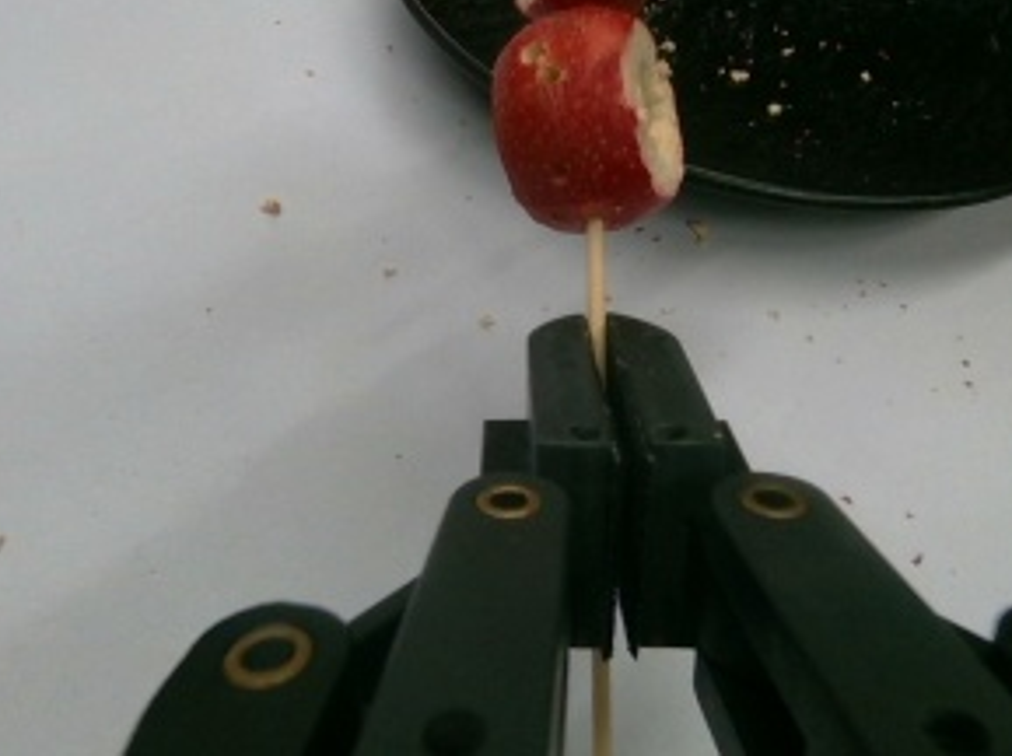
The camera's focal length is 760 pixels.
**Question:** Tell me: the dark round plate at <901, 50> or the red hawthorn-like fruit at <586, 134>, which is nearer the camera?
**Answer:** red hawthorn-like fruit

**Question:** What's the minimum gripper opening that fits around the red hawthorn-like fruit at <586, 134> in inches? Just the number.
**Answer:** 0.9

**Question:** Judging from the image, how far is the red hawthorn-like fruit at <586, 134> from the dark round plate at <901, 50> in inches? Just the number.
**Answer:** 6.5

